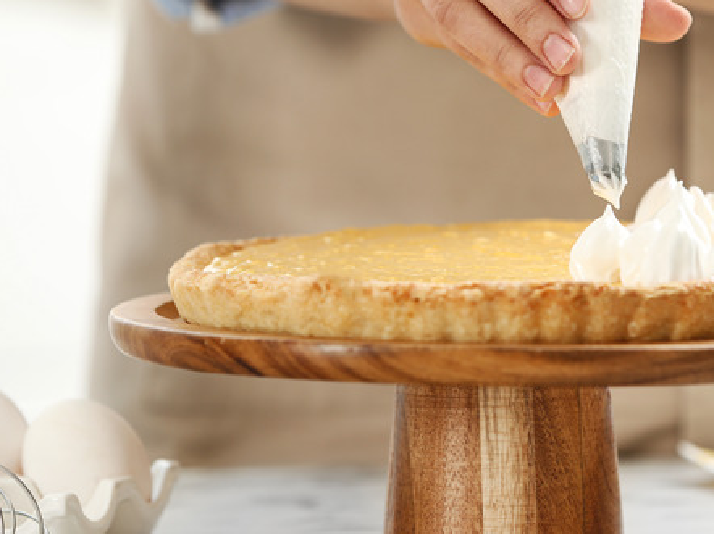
(1) Not the length, the width: how wide is the white egg at (83, 450)?
Solution: I'd estimate 0.04 metres.
(2) The lemon tart at (485, 289) — depth?
Solution: Approximately 0.70 metres.
